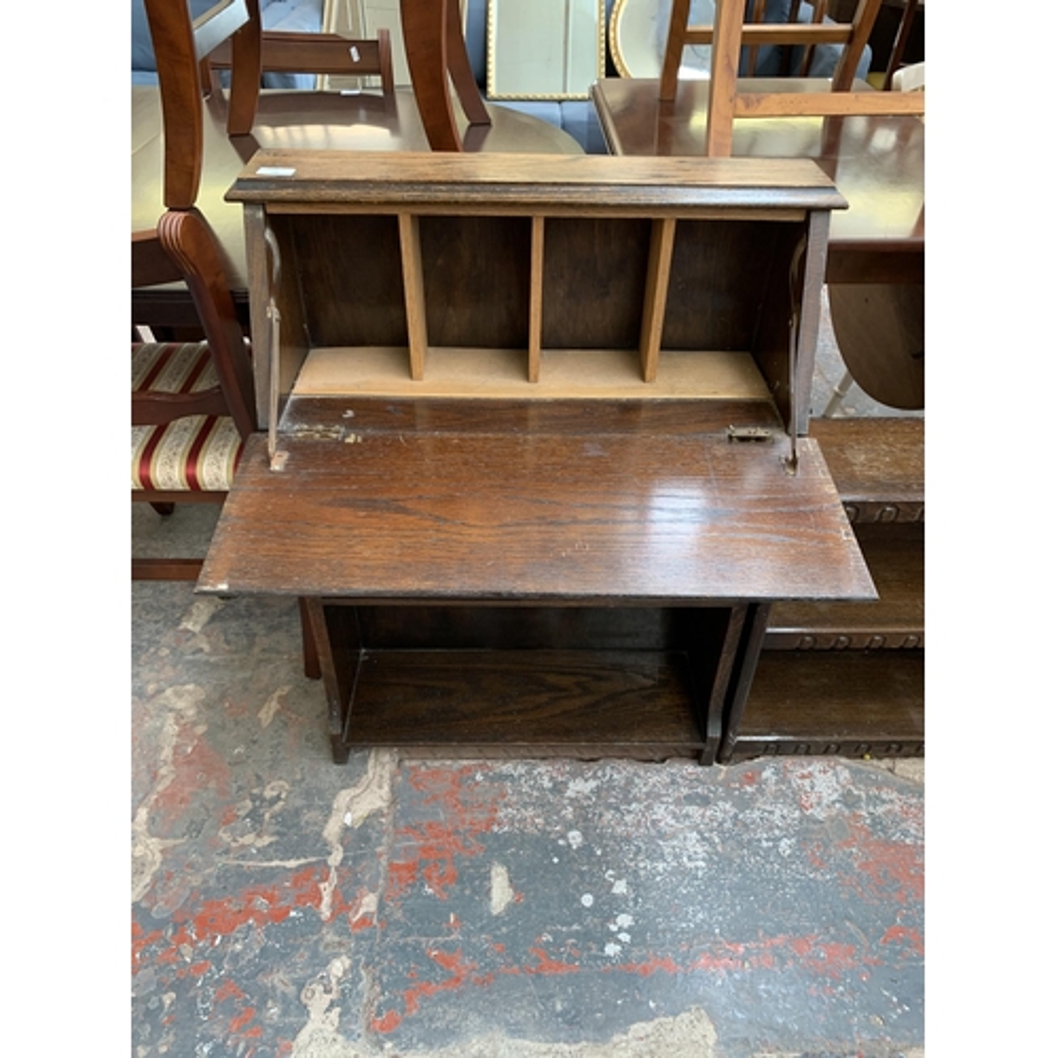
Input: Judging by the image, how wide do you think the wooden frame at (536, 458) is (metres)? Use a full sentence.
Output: The real width of the wooden frame at (536, 458) is roughly 0.78 metres.
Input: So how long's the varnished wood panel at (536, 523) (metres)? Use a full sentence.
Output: Tip to tip, the varnished wood panel at (536, 523) measures about 0.76 metres.
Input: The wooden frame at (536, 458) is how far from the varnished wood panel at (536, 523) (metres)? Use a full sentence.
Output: The 3D distance between the varnished wood panel at (536, 523) and the wooden frame at (536, 458) comes to 0.12 metres.
